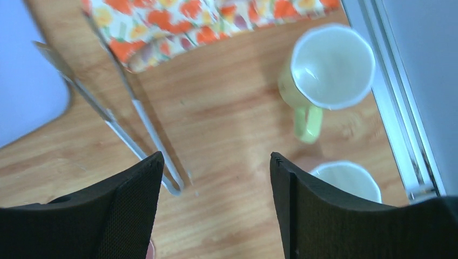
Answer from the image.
Which way, left or right, should the mug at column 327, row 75 be dragged across the image to reach the floral cloth at column 152, row 29?
left
Determine whether the floral cloth at column 152, row 29 is down or up from the mug in the image.
up
